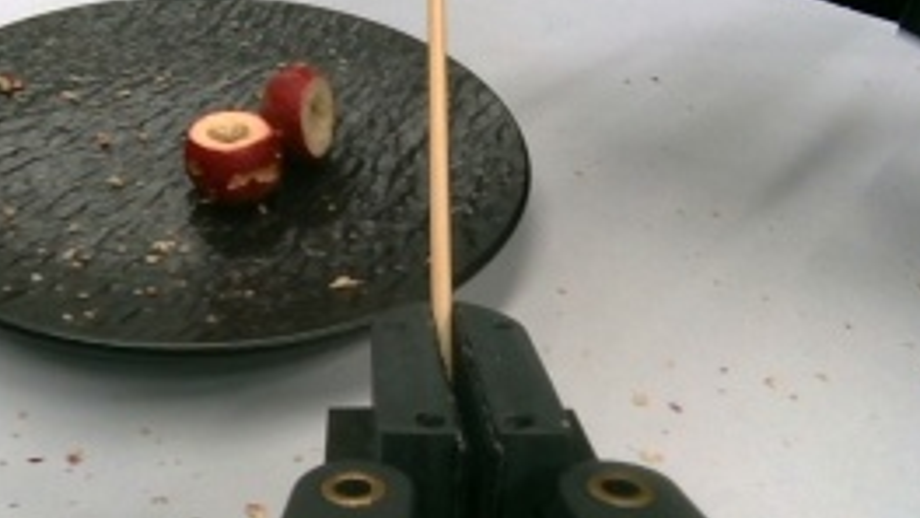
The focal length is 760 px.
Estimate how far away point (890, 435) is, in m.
0.206
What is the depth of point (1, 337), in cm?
20.3
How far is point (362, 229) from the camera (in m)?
0.232
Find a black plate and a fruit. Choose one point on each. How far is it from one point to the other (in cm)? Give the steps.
Black plate: pixel (33, 211), depth: about 22.4 cm
Fruit: pixel (232, 141), depth: about 23.8 cm
Difference across the image: about 6.1 cm
Depth difference = 23.8 - 22.4 = 1.4 cm
Distance = sqrt(difference across the image^2 + depth difference^2) = sqrt(6.1^2 + 1.4^2) = 6.3 cm
